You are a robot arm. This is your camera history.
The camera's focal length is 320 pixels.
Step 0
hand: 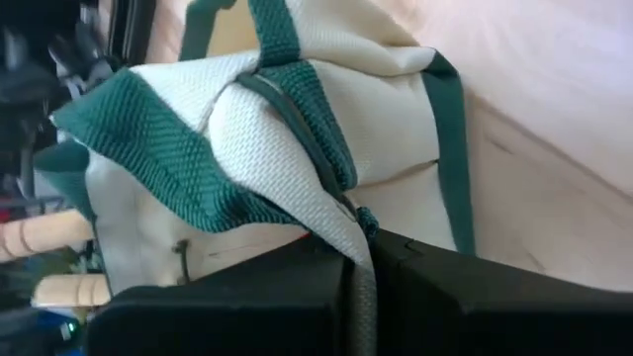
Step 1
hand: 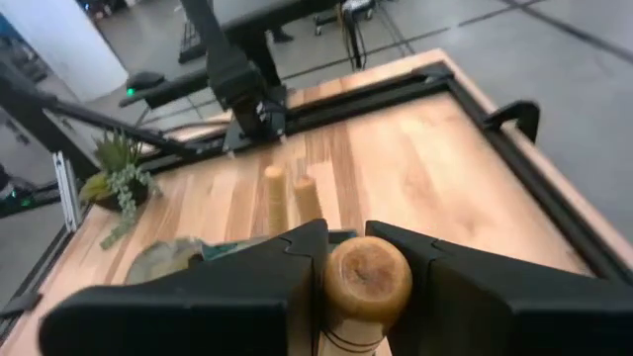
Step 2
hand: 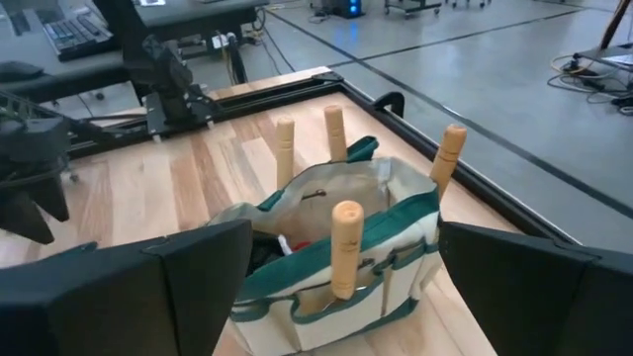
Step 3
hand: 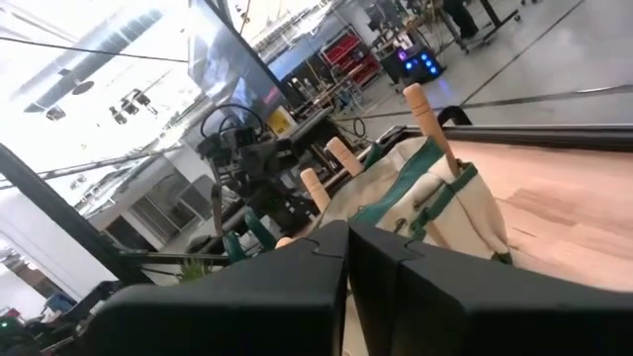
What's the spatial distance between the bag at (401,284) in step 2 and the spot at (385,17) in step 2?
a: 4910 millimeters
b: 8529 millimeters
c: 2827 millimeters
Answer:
a
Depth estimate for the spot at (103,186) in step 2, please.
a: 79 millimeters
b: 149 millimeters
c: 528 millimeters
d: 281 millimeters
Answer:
c
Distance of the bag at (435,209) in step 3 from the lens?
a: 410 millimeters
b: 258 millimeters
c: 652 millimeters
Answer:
b
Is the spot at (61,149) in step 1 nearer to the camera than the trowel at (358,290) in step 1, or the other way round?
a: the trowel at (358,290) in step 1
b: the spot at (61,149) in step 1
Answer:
a
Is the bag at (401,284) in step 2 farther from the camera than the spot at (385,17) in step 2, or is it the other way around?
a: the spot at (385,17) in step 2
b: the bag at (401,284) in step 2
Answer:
a
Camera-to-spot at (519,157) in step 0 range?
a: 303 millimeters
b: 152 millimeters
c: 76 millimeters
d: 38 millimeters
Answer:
b
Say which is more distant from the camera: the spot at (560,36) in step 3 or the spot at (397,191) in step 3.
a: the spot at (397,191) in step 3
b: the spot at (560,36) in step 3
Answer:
b
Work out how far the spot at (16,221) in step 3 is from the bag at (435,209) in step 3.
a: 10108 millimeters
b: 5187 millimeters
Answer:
b
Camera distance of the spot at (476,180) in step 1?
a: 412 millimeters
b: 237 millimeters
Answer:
a
